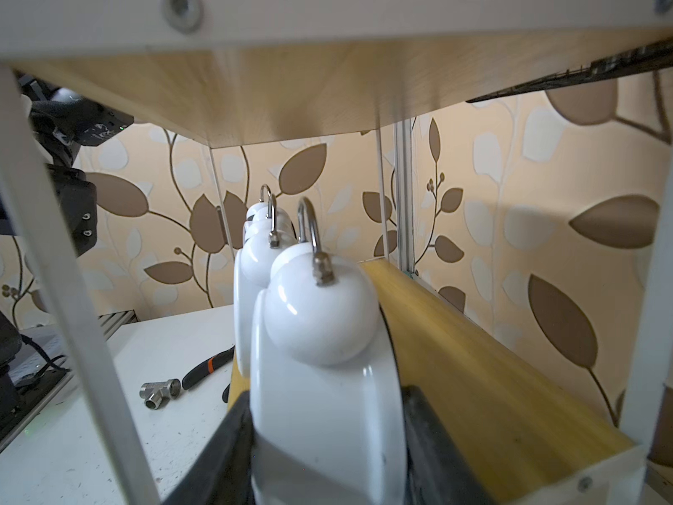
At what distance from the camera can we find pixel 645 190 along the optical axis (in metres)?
0.26

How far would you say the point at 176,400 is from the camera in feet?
1.39

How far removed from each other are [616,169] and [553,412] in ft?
0.82

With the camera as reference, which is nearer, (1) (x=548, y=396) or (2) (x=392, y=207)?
(1) (x=548, y=396)

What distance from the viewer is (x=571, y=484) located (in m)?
0.13

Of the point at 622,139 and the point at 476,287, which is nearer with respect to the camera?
the point at 622,139

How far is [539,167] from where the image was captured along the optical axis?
0.36 m

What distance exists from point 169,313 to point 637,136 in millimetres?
880

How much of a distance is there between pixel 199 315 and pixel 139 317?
196 mm

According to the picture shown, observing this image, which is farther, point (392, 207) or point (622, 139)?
point (392, 207)

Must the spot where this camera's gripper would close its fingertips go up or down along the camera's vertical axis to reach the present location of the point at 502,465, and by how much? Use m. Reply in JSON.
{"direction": "down", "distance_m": 0.046}

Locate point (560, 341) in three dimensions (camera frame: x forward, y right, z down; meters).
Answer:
(0.377, 0.288, 0.107)

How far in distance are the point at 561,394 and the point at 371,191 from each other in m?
0.61

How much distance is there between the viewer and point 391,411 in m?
0.08

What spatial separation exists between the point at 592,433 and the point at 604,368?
0.25 meters

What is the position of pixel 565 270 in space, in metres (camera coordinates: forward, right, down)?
(0.356, 0.278, 0.021)

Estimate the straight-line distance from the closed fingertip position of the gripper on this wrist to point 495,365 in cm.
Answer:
15.1

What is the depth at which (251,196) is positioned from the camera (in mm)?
686

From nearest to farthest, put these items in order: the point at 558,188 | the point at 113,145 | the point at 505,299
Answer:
the point at 558,188, the point at 505,299, the point at 113,145

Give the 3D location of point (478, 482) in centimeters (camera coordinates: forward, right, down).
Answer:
(6.1, 2.9, 4.5)

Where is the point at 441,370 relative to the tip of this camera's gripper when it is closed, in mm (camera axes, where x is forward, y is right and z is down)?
(102, 75, 26)

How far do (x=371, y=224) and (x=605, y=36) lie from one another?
67.6 cm

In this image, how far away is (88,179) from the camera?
0.61m

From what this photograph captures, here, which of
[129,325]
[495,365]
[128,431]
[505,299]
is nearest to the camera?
[128,431]

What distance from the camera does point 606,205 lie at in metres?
0.30

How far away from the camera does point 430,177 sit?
2.053 ft

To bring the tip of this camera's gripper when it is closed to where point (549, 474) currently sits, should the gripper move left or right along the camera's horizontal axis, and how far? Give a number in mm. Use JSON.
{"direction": "right", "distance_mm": 100}
